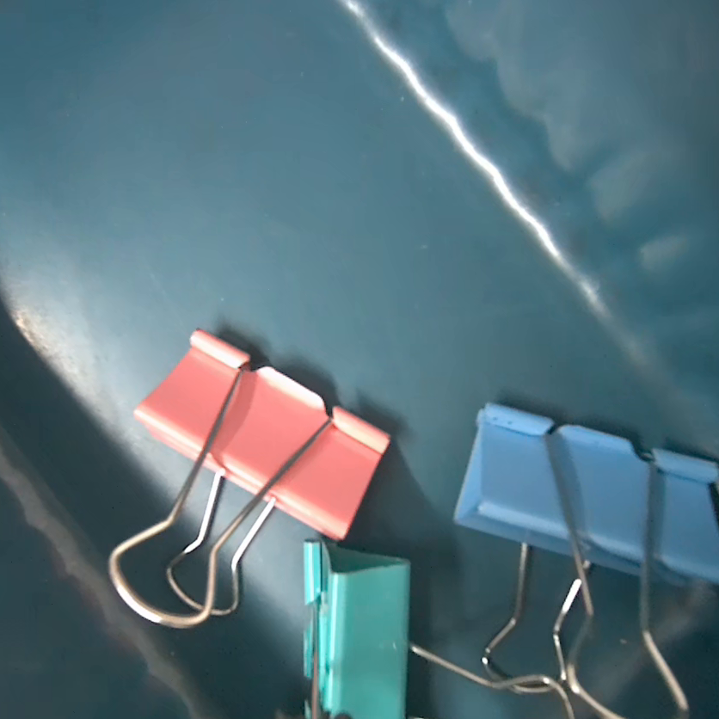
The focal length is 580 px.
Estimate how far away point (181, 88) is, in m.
0.138
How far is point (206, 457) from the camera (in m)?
0.122
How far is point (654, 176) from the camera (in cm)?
9.9
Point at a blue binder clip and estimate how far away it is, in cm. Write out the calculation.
Location: (560, 489)
Opposite edges: (559, 668), (621, 438)
Apparent size = √((621 − 559)² + (668 − 438)²) = 238 px
Actual size ≈ 5.2 cm
Distance from the camera = focal length × actual size ÷ apparent size = 580 × 5.2 ÷ 238 = 12.7 cm
